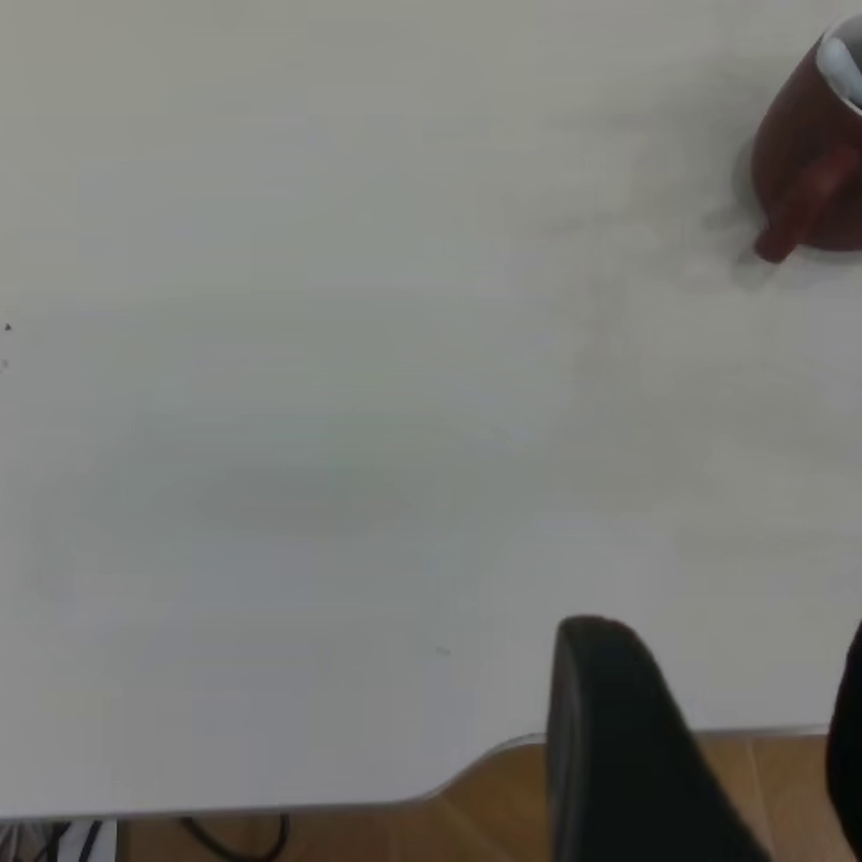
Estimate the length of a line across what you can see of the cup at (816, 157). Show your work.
Actual size: about 10.3 cm
Edges: (816, 43), (816, 248)
Apparent size = 248 - 43 = 205 px
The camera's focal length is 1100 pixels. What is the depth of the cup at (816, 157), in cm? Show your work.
Depth = focal length * actual size / apparent size = 1100 * 10.3 / 205 = 55.3 cm
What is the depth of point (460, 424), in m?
0.53
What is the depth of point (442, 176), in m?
0.59
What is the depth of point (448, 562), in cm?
49.9
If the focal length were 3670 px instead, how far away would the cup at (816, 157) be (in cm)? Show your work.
Depth = focal length * actual size / apparent size = 3670 * 10.3 / 205 = 184.4 cm
